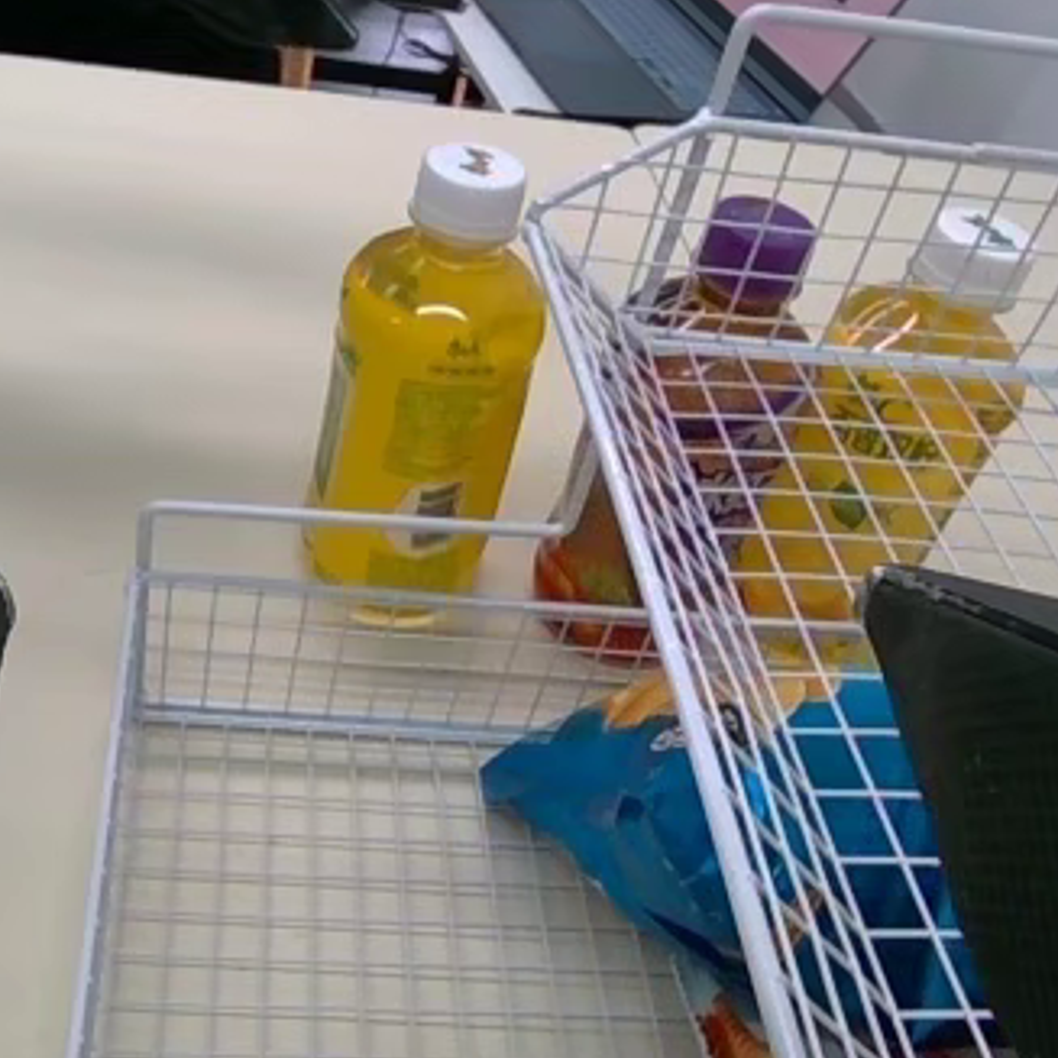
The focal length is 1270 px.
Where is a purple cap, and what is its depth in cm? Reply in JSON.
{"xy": [755, 241], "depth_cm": 29.3}
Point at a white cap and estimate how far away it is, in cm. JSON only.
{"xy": [467, 189], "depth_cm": 32.5}
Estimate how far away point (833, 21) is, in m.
0.26
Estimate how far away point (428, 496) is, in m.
0.37
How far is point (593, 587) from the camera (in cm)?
38.4
